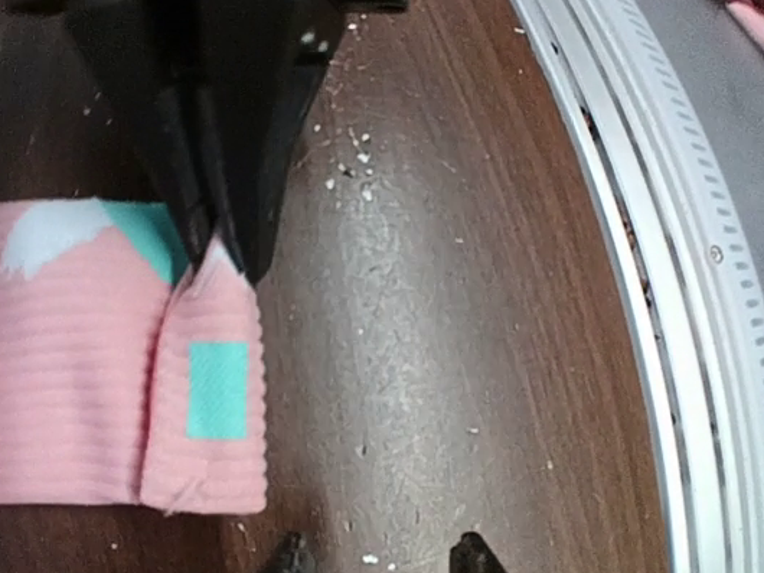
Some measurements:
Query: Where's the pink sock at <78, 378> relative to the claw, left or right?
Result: left
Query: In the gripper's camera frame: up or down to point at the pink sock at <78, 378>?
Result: up
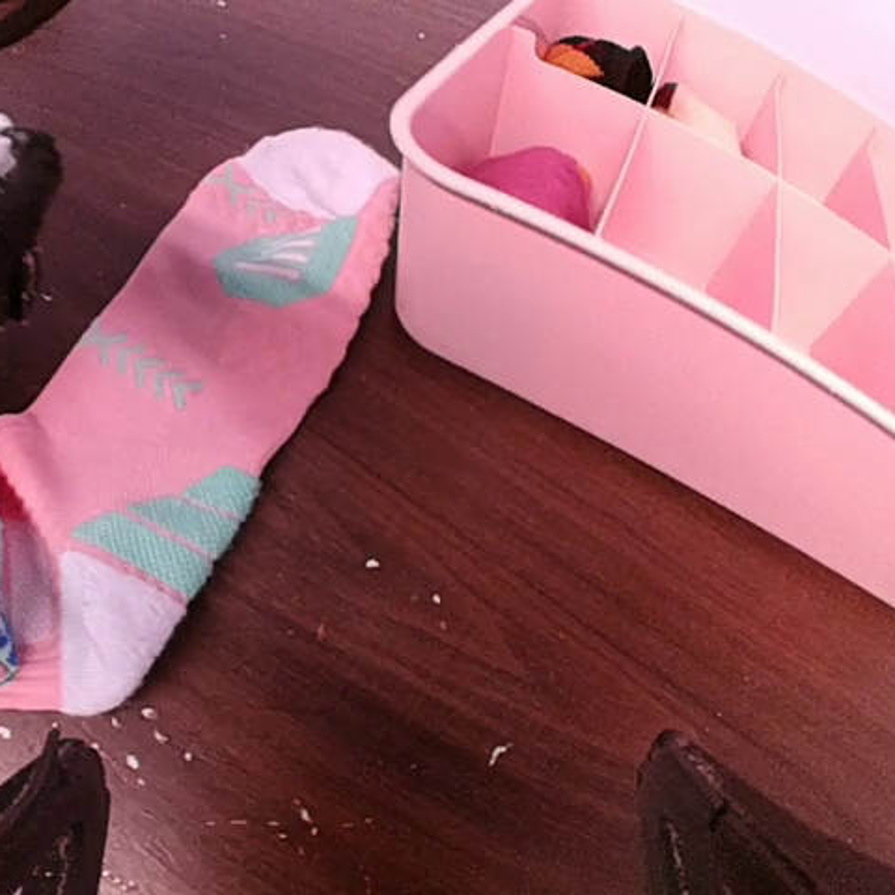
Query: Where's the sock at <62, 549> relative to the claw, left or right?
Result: left
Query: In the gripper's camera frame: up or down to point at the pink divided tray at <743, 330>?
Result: up
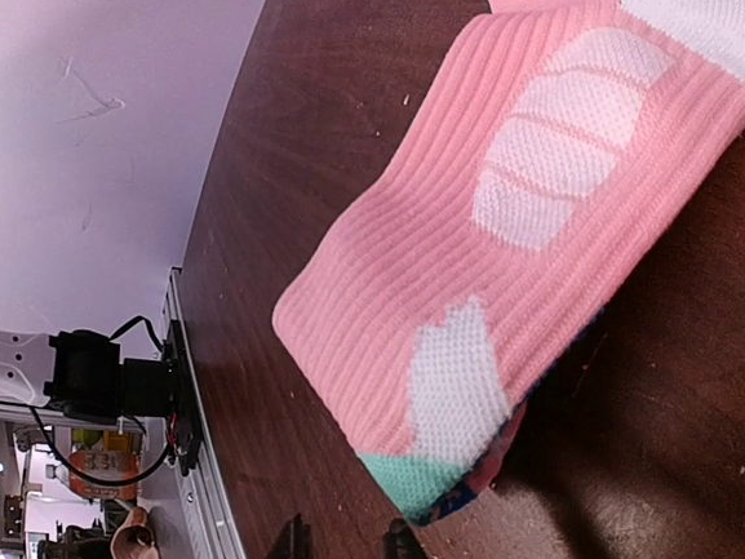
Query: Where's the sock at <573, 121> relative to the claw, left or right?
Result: right
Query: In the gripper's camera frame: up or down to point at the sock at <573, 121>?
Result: up
